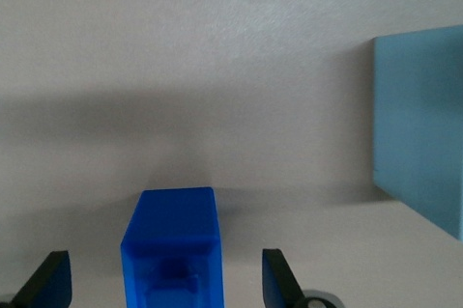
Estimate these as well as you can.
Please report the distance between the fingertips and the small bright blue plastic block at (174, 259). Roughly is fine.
1 cm

